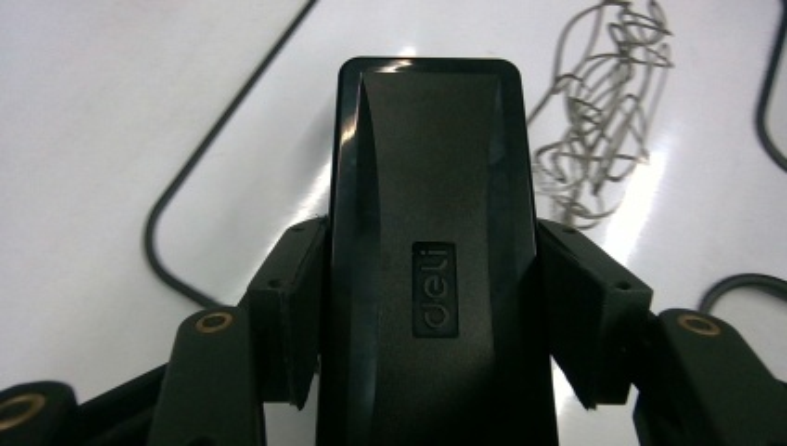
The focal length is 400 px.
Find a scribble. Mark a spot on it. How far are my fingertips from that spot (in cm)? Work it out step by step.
Where the fingertips would meet: at (428, 249), depth: about 11.4 cm
Scribble: at (607, 88), depth: about 14.0 cm
Forward = object depth - fingertip depth = 14.0 - 11.4 = 2.6 cm
Right of the fingertips: about 6.5 cm
Down from the fingertips: about -5.5 cm
Straight-line distance = sqrt(forward^2 + right^2 + down^2) = sqrt(2.6^2 + 6.5^2 + (-5.5)^2) = 8.9 cm
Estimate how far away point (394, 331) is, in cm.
7.6
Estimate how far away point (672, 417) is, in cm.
5.5
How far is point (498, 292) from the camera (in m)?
0.080
